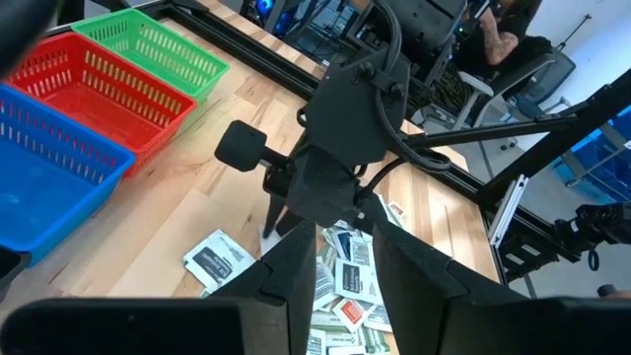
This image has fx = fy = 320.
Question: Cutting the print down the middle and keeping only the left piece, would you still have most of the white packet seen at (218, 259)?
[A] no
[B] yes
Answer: B

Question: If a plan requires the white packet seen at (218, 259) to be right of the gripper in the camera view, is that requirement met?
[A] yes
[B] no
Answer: B

